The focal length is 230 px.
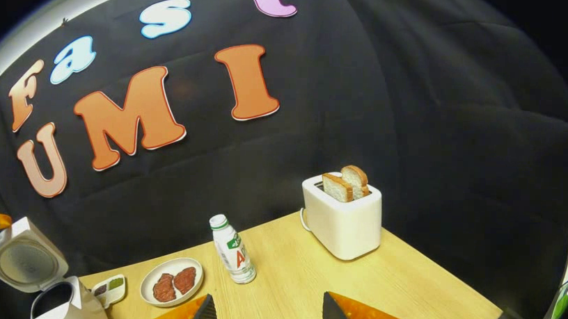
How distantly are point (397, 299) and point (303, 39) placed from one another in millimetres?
875

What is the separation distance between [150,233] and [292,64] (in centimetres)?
82.6

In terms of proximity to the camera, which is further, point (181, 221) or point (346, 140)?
point (346, 140)

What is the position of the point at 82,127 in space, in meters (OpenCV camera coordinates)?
(-0.668, -0.172, 0.519)

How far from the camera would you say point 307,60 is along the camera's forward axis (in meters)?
0.706

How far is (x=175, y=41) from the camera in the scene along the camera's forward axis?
56.8cm

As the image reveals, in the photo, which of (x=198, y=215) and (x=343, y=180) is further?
(x=198, y=215)

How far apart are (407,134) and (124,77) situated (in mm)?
1021

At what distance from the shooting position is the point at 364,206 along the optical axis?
1.239ft

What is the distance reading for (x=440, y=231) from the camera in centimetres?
68.2

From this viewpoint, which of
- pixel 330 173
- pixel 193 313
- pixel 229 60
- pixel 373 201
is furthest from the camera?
pixel 229 60

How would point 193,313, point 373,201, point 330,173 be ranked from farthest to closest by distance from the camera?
point 330,173
point 373,201
point 193,313

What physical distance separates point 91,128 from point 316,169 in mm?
797

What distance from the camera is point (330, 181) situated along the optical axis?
44.7 cm

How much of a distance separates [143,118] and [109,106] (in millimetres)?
143

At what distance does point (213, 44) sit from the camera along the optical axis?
61.1 cm

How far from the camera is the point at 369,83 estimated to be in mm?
769

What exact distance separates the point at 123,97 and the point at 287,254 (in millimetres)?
720

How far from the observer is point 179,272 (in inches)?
18.69

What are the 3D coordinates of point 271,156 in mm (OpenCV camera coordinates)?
(-41, -11, 715)

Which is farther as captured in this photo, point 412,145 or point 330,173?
point 412,145

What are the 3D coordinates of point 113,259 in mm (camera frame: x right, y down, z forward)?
(-696, 427, 615)

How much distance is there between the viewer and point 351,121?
2.524ft
